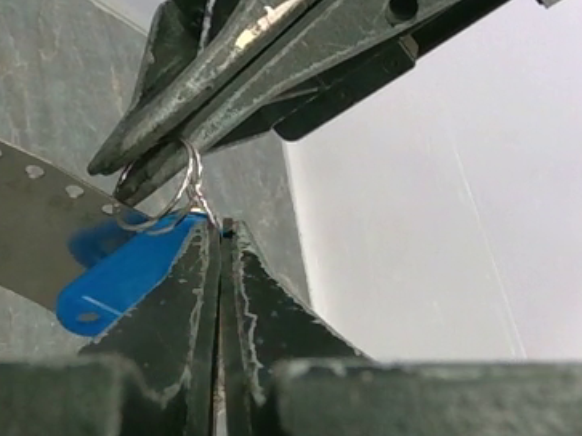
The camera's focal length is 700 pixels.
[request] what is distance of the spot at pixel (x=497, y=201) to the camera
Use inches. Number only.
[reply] 33.9
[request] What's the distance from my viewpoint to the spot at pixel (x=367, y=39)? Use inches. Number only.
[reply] 6.5
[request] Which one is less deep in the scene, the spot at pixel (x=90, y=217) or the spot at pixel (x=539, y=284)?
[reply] spot at pixel (x=90, y=217)
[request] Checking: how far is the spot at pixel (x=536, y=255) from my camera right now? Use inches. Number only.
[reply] 32.2
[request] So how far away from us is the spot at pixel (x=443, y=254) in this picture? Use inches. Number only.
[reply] 34.8
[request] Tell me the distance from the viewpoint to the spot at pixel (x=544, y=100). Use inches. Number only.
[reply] 33.9
